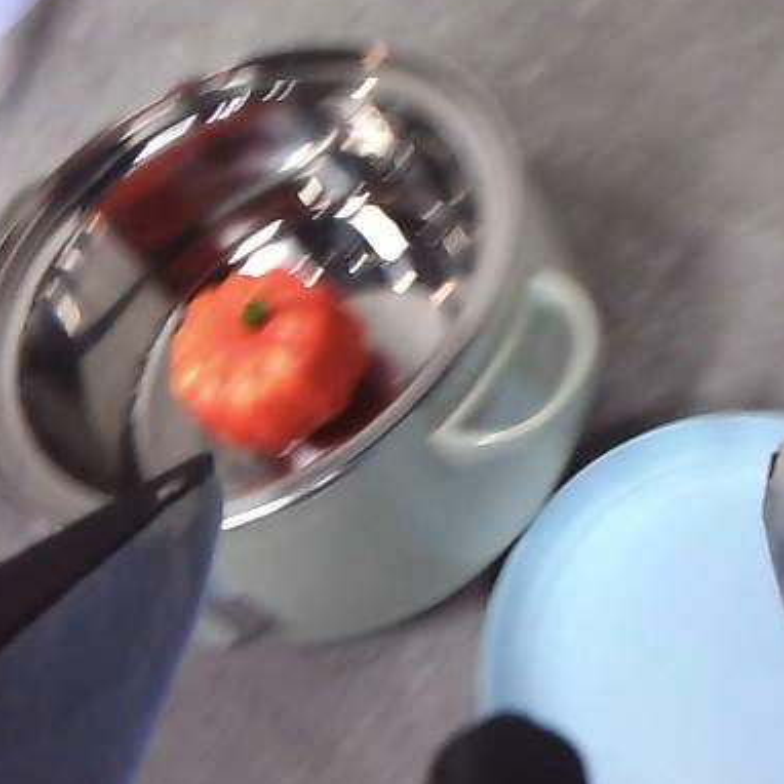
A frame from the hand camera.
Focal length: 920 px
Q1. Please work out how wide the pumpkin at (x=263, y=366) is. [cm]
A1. about 7.7 centimetres

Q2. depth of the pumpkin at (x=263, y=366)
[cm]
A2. about 36.2 centimetres

